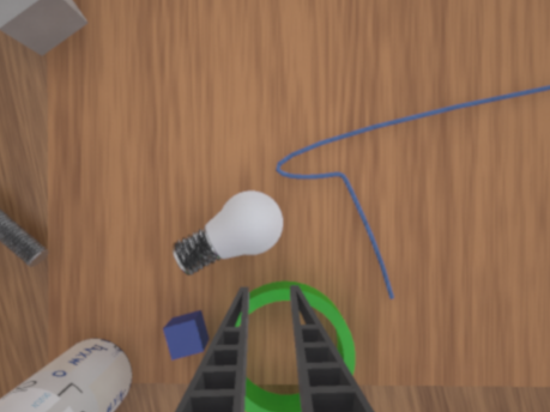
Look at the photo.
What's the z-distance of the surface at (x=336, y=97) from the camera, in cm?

26 centimeters

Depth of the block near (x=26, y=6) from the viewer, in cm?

22 centimeters

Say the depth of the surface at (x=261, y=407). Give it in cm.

24 centimeters

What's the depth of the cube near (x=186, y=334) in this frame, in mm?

243 millimeters

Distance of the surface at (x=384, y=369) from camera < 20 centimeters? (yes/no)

no

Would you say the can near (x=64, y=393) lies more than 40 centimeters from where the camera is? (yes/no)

no

